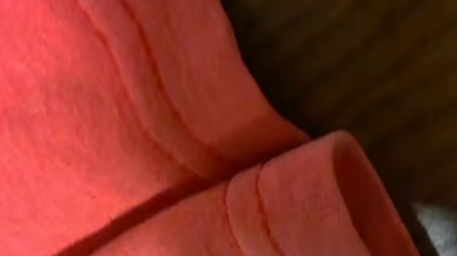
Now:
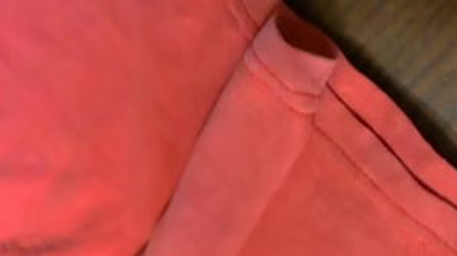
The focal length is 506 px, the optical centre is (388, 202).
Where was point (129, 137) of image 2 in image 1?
out of view
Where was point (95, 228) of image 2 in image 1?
out of view
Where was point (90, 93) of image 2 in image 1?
out of view
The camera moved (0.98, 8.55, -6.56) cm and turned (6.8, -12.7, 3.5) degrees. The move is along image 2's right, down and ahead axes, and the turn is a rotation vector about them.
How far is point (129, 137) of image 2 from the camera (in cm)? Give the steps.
Same point in image 1: out of view, so can't triangulate
Depth ~ 19.5 cm
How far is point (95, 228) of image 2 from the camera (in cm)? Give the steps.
Same point in image 1: out of view, so can't triangulate
Depth ~ 21.5 cm
